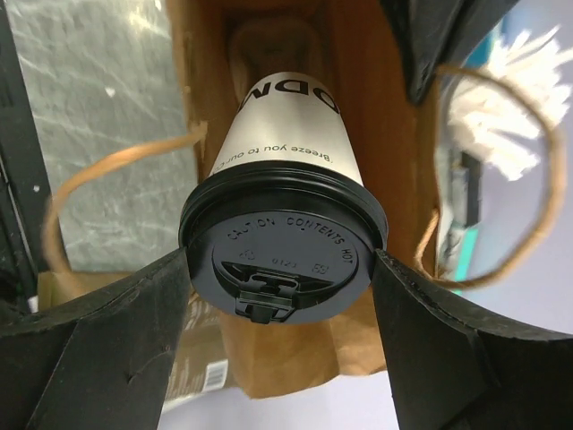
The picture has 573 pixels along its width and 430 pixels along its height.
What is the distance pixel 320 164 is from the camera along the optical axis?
0.14 meters

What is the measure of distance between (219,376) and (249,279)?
41.5cm

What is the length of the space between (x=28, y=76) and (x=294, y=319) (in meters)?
0.35

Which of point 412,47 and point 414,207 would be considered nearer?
point 412,47

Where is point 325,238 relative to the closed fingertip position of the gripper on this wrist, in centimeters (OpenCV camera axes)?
(1.7, -0.9, -1.9)

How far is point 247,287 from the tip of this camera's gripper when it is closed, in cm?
2.1

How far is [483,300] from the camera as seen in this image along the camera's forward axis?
731 millimetres

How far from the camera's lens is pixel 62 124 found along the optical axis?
1.168 ft

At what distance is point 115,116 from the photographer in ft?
1.24

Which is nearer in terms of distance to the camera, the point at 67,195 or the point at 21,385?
the point at 21,385

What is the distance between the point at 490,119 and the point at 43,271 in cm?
51.8

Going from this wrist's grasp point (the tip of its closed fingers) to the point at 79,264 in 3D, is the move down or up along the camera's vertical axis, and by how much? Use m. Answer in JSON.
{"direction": "down", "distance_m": 0.041}

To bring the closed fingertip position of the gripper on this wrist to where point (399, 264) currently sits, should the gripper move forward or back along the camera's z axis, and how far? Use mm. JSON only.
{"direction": "back", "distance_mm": 27}

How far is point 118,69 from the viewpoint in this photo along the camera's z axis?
369 millimetres

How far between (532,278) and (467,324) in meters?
0.71

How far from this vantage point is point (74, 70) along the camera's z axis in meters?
0.35

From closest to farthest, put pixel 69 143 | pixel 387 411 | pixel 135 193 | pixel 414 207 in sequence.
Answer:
pixel 414 207
pixel 69 143
pixel 135 193
pixel 387 411

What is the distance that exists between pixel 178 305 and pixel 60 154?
32.1 centimetres

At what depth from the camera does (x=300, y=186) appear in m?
0.12

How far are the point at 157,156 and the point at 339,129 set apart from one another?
11.78 inches

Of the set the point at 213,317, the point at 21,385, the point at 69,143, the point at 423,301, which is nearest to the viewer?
the point at 21,385

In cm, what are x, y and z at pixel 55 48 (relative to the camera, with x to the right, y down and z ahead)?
(-23.1, -16.0, 33.8)

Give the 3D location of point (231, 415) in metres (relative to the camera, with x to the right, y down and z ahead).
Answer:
(-0.095, 0.311, 0.537)

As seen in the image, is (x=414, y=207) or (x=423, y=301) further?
(x=414, y=207)

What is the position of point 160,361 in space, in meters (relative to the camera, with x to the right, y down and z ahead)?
(-0.042, 0.047, 0.112)

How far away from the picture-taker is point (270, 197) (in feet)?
0.40

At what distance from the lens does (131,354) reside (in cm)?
9.2
